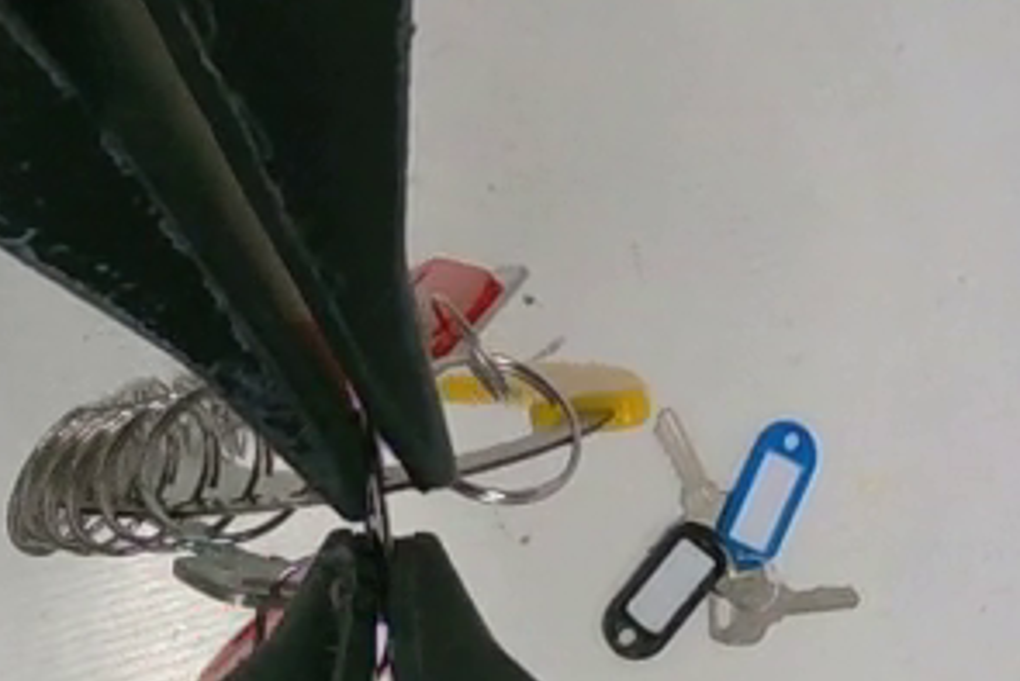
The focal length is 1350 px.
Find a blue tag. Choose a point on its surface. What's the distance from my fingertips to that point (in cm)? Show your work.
Where the fingertips would meet: at (386, 560), depth ≈ 14.9 cm
Blue tag: at (783, 461), depth ≈ 42.6 cm
Forward = object depth − fingertip depth = 42.6 − 14.9 = 27.7 cm
Right of the fingertips ≈ 12.3 cm
Down from the fingertips ≈ 0.2 cm
Distance = √(forward² + right² + down²) = √(27.7² + 12.3² + 0.2²) = 30.3 cm
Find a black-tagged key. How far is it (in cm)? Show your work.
Position in the image: (682, 565)
Edge pixels: (617, 652), (710, 532)
Apparent span = √((710 − 617)² + (652 − 532)²) = 152 px
Actual span ≈ 4.7 cm
Depth = focal length × actual span ÷ apparent span = 1350 × 4.7 ÷ 152 = 41.7 cm
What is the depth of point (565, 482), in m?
0.41
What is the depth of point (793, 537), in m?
0.43
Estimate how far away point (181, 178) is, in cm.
10.3
